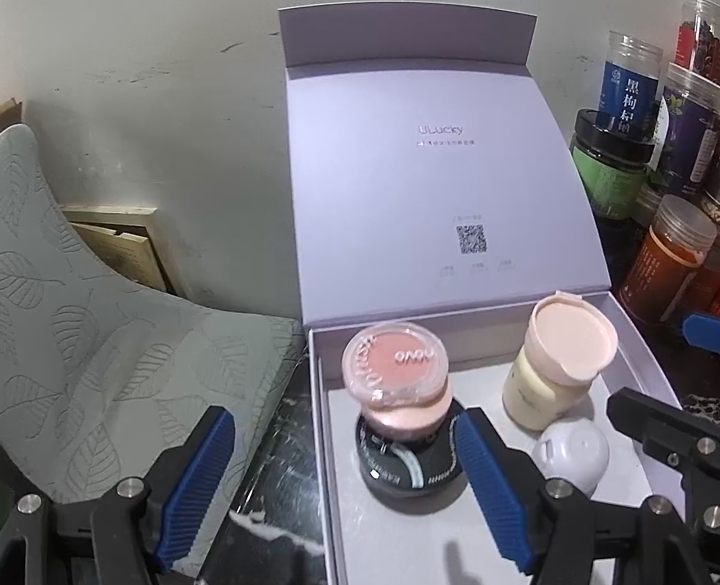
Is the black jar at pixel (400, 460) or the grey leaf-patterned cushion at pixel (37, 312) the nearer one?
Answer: The black jar.
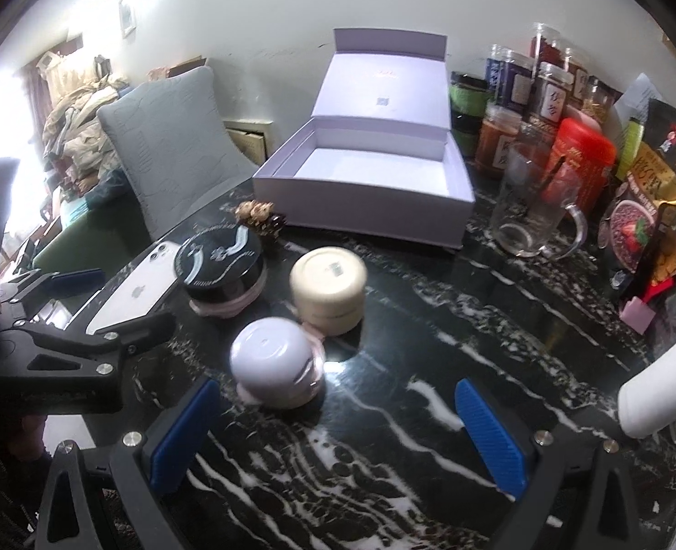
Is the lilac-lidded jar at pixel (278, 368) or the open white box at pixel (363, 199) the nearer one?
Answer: The lilac-lidded jar.
